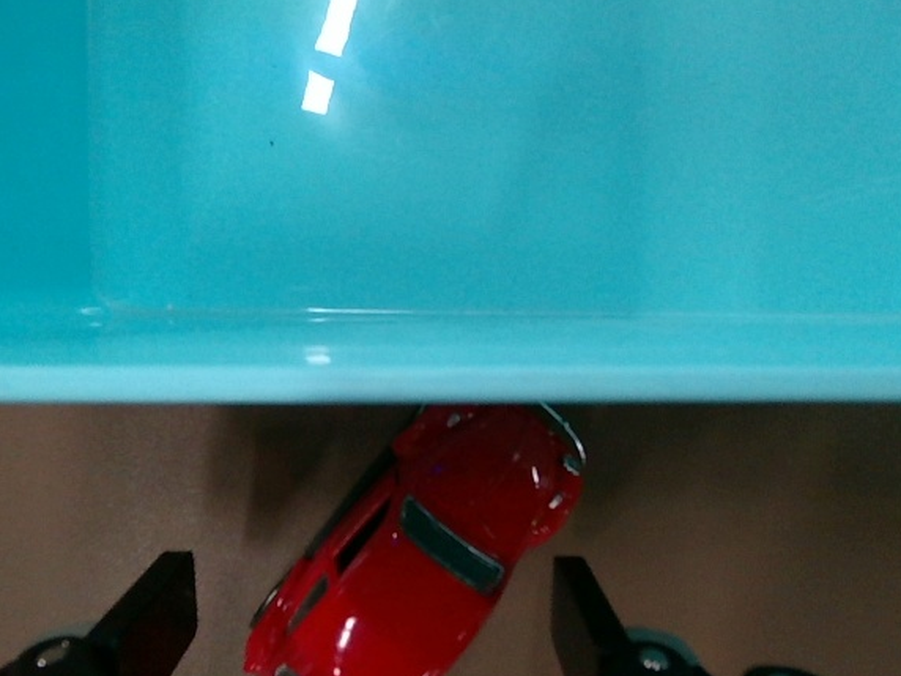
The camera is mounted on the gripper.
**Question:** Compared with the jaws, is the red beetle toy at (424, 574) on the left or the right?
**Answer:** Right.

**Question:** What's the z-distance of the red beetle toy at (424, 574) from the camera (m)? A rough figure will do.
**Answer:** 0.15 m.

